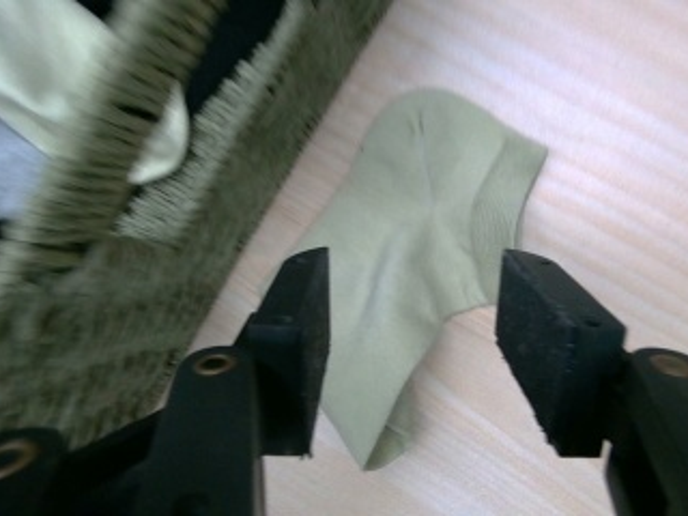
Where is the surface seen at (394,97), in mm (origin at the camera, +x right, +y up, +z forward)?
(22, 69, 199)

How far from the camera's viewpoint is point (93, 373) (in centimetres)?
14.3

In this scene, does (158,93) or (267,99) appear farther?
(267,99)

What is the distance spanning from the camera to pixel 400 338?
0.194 metres

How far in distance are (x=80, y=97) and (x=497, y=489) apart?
204mm

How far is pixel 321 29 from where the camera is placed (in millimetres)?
151

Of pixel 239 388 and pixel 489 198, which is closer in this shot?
pixel 239 388

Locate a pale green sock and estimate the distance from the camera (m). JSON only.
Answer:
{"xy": [420, 246], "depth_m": 0.197}

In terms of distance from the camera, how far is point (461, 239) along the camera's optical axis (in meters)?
0.195

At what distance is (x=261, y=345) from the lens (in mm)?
75

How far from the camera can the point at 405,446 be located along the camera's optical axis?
198 millimetres

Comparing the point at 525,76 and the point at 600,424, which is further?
the point at 525,76

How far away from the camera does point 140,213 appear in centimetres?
21.1

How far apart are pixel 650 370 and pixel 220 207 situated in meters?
0.131

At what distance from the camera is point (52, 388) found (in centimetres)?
12.7

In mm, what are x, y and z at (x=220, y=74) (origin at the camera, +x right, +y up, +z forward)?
(-52, 78, 202)

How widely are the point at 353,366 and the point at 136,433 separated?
135 mm

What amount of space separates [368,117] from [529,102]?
0.224 ft
